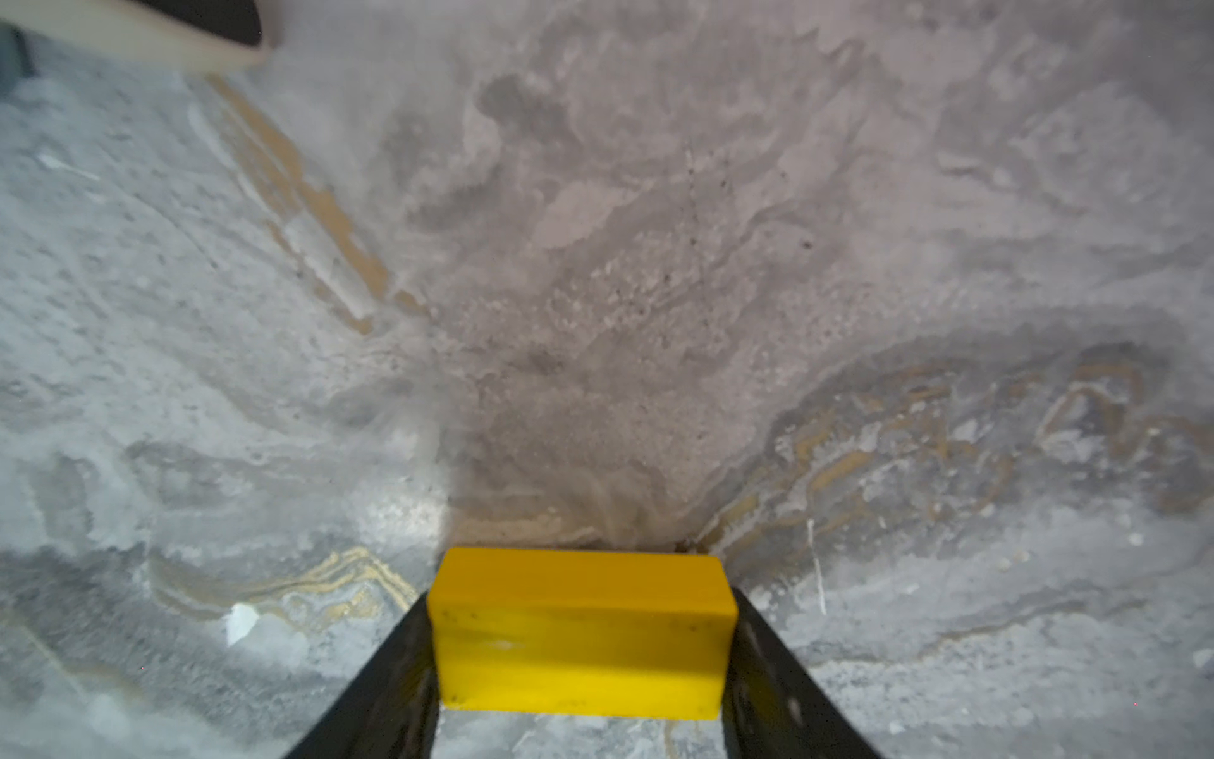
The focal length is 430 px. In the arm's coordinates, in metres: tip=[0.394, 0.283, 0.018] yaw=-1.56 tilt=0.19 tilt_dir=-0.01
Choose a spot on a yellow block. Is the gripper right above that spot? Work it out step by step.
Yellow block: at (582, 632)
Spot straight below the gripper: (586, 617)
Gap right in the picture: about -0.001 m
Gap up in the picture: about 0.010 m (measured in the arm's xy plane; from this camera angle, the point appears below the landing spot)
Picture right, in the arm's axes = (cos(yaw), sin(yaw)) = (cos(-1.56), sin(-1.56)) = (0.011, -1.000)
Picture up, in the arm's axes = (-sin(yaw), cos(yaw)) = (1.000, 0.011)
Move = gap right * picture right + gap up * picture up = -0.001 * (0.011, -1.000) + 0.010 * (1.000, 0.011) = (0.010, 0.001) m
New position = tip + move = (0.394, 0.283) + (0.010, 0.001) = (0.404, 0.284) m
Distance to move = sqrt(0.010^2 + 0.001^2) = 0.010 m
Lined up (within 0.02 m)? 0.010 < 0.02, so yes
